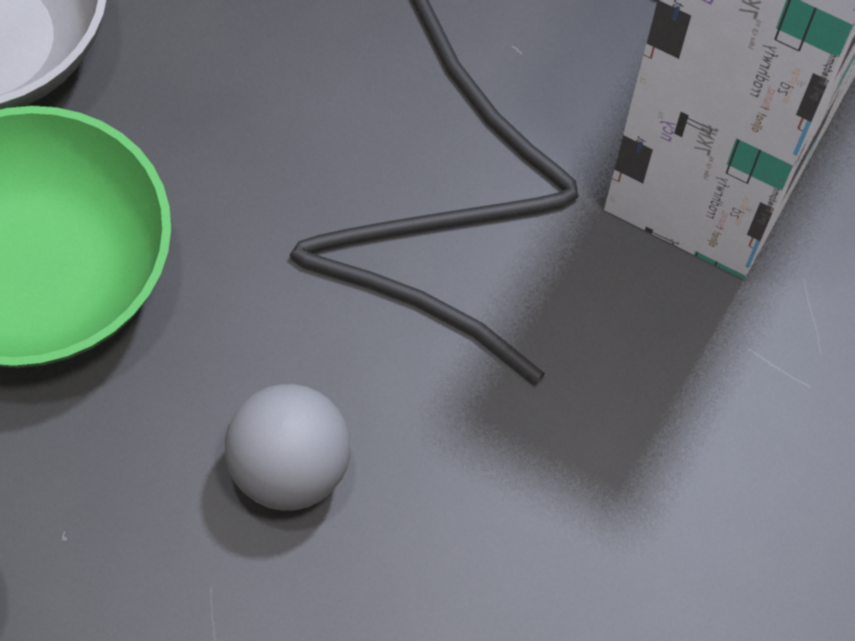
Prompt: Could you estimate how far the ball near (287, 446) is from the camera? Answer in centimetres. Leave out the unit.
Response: 60.2

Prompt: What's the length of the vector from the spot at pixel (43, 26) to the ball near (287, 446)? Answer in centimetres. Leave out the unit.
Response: 21.8

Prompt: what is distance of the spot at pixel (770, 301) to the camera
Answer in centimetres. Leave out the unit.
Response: 67.7

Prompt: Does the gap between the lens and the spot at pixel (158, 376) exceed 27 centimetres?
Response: Yes

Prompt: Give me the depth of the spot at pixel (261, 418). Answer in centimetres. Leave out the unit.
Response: 60.6

